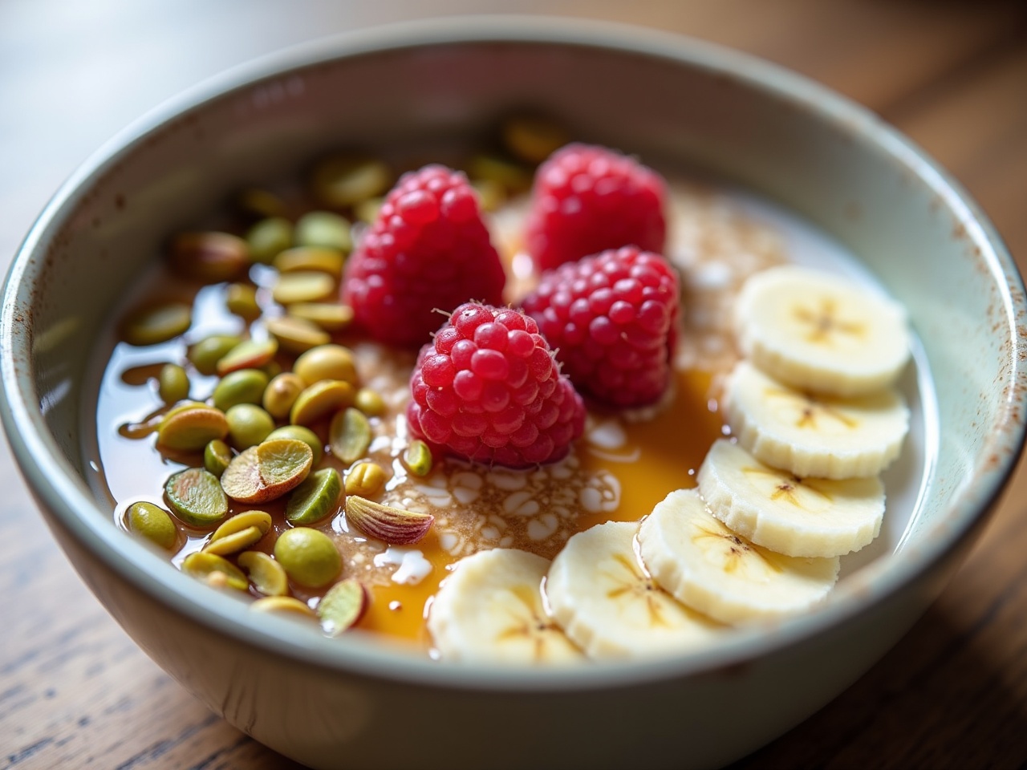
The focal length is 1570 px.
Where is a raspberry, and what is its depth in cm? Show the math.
Position in the image: (493, 391)
Edges: (425, 346), (569, 443)
Size in pixels = sqrt((569 - 425)**2 + (443 - 346)**2) = 174 px
Real size ~ 2.6 cm
Distance from the camera = focal length * real size / size in pixels = 1570 * 2.6 / 174 = 23.5 cm
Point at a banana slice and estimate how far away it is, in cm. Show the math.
Position in the image: (726, 565)
Edges: (640, 531), (818, 601)
Size in pixels = sqrt((818 - 640)**2 + (601 - 531)**2) = 191 px
Real size ~ 2.8 cm
Distance from the camera = focal length * real size / size in pixels = 1570 * 2.8 / 191 = 23.0 cm
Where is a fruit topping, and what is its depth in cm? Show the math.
Position in the image: (421, 257)
Edges: (376, 338), (466, 180)
Size in pixels = sqrt((466 - 376)**2 + (338 - 180)**2) = 182 px
Real size ~ 3.0 cm
Distance from the camera = focal length * real size / size in pixels = 1570 * 3.0 / 182 = 25.9 cm
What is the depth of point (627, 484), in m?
0.246
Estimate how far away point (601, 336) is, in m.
0.249
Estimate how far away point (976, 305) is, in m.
0.254
